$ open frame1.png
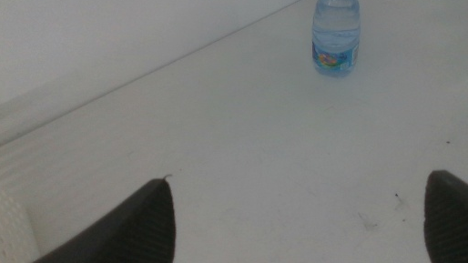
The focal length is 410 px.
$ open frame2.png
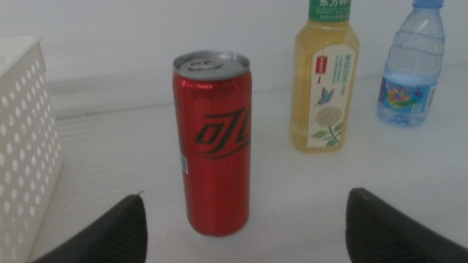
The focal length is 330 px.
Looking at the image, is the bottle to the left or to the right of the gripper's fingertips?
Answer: right
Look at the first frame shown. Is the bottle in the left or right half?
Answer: right
